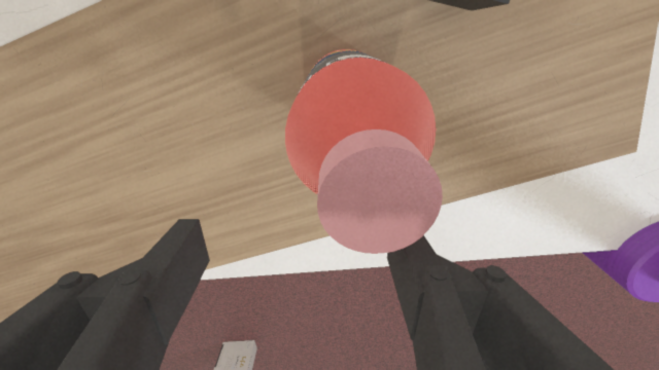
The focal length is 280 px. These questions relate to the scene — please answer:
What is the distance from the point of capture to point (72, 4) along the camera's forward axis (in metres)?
0.183

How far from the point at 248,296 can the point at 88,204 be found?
3.668 feet

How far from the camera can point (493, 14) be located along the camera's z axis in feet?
0.606

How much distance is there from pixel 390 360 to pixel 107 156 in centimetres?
162.4

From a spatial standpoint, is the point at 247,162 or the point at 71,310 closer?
the point at 71,310

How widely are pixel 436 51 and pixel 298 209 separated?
16.2cm

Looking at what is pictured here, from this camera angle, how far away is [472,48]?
0.194 m

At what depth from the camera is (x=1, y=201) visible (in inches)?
9.78

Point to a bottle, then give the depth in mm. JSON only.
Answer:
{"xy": [369, 165], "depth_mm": 64}

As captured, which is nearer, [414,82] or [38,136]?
[414,82]

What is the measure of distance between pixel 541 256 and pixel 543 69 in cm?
124.1

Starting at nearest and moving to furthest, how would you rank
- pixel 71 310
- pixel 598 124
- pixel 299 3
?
pixel 71 310 → pixel 299 3 → pixel 598 124

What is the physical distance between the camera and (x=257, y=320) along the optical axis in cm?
132.3

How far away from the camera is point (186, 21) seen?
186 millimetres

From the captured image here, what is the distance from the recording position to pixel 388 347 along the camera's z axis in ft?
4.662

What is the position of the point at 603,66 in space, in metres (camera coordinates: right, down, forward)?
(0.192, -0.083, 0.199)

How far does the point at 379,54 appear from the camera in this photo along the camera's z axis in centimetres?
19.6

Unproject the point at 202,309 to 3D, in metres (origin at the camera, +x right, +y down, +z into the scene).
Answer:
(-0.576, 0.567, 1.290)
